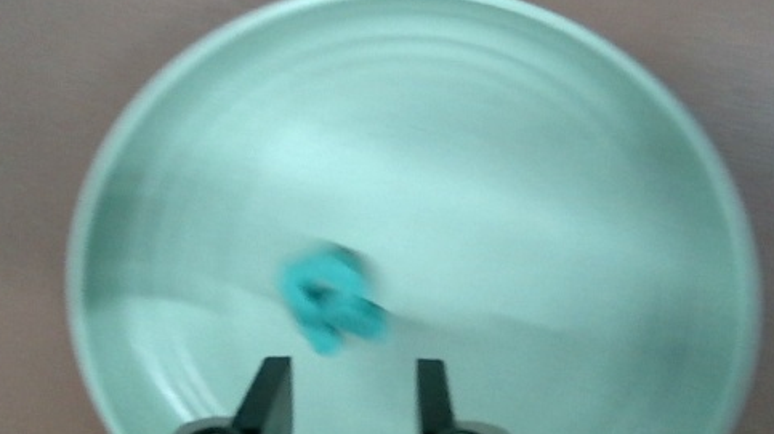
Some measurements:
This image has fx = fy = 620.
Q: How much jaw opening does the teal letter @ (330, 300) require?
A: 2.7 centimetres.
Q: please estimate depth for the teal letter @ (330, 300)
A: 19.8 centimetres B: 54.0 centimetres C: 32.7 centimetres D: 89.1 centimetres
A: A
